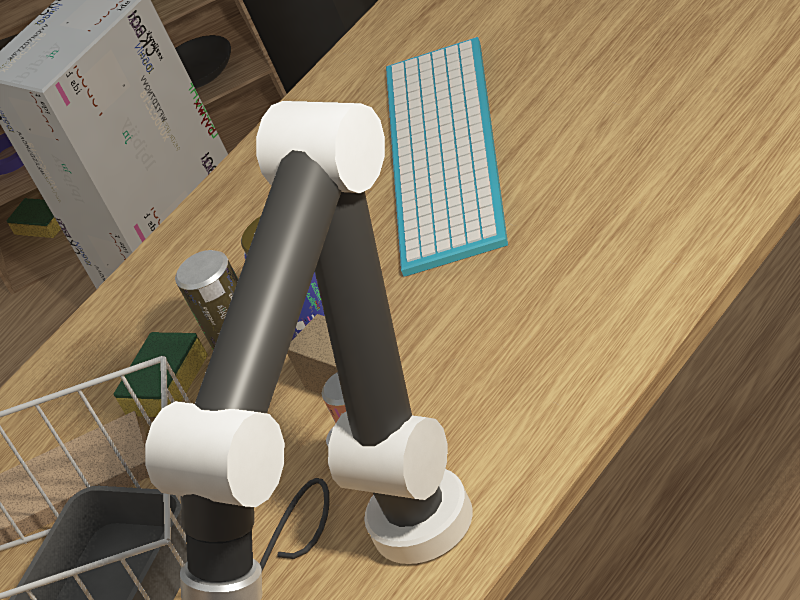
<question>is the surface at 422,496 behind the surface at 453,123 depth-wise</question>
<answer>No.</answer>
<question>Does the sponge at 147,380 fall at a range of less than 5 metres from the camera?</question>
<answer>Yes.</answer>
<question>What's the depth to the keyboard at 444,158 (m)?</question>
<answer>2.66 metres.</answer>
